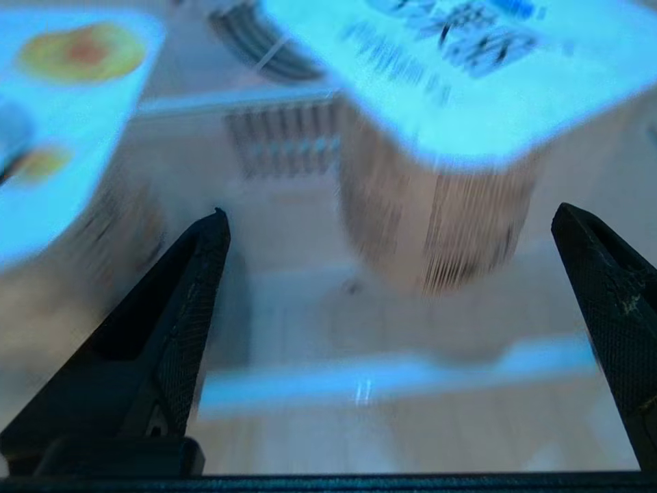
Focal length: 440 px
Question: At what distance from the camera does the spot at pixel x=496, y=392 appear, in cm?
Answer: 24 centimetres.

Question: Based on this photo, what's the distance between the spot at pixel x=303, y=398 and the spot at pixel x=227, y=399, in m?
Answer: 0.04 metres.

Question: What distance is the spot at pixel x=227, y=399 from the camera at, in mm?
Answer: 260 millimetres.

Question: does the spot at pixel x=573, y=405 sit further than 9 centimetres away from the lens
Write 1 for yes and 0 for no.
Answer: 1

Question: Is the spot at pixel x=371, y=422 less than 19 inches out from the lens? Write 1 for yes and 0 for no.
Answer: 1

